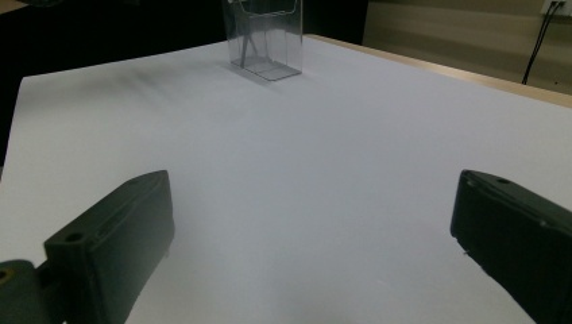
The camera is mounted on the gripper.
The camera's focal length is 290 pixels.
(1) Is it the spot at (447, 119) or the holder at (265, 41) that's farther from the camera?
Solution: the holder at (265, 41)
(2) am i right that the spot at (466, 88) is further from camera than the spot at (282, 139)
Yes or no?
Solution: yes
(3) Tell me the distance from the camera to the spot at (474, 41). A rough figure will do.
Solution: approximately 1313 millimeters
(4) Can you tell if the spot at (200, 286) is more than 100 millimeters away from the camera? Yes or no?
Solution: yes
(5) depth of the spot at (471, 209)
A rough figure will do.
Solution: approximately 83 millimeters
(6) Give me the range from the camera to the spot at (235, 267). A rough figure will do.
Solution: approximately 167 millimeters
